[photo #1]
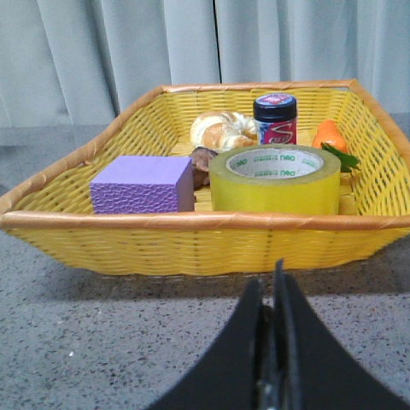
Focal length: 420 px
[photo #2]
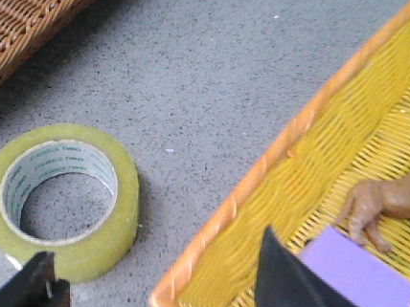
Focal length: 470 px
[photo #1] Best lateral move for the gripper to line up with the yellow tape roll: right.
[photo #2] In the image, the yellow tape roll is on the left.
